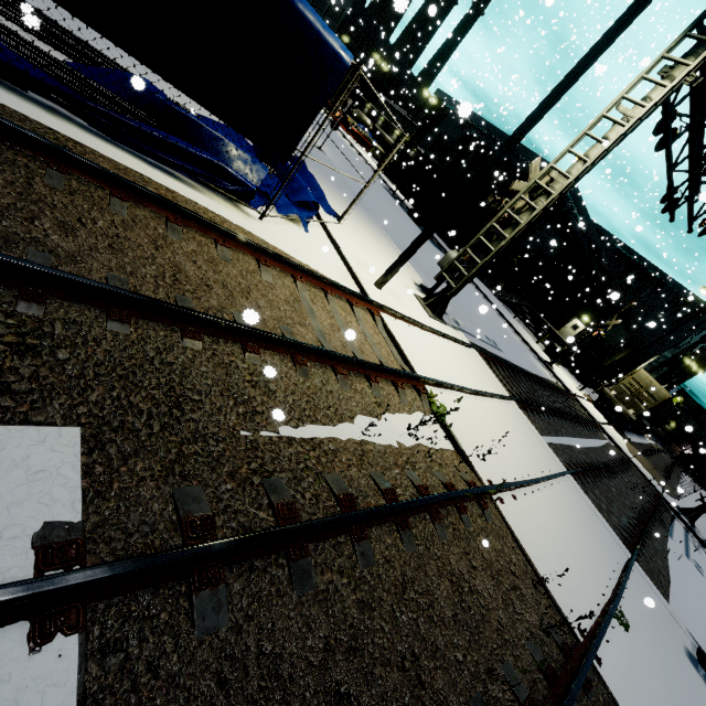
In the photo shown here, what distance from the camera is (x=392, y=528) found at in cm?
364

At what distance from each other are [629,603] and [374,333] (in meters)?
6.76

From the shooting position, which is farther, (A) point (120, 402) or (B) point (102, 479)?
(A) point (120, 402)

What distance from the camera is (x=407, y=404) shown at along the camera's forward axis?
6.03 m

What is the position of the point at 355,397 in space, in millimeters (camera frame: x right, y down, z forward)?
(39, 634, 5012)

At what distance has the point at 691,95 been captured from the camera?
26.7 ft

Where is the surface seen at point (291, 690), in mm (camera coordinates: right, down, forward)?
(-373, 2051, 2148)

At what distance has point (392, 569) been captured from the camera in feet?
10.8

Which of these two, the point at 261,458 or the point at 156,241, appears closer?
the point at 261,458

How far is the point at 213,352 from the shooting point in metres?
3.60

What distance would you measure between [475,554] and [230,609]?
10.7ft

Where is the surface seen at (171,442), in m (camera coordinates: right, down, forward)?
(-1.43, 0.71, 2.78)

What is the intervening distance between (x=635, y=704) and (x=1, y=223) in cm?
864

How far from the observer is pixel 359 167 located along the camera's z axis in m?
31.7

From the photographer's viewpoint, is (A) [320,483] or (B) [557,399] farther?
(B) [557,399]

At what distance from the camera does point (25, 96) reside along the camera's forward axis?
464 centimetres

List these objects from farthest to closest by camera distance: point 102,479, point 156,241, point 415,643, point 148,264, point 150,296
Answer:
1. point 156,241
2. point 148,264
3. point 150,296
4. point 415,643
5. point 102,479

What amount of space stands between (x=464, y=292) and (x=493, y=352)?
8.11 metres

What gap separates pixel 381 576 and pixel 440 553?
1.08 m

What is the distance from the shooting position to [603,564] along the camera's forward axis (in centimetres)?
684

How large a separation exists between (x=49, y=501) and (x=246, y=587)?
128 cm

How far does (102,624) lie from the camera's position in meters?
1.78

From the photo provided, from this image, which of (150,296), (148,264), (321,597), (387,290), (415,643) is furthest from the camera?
(387,290)
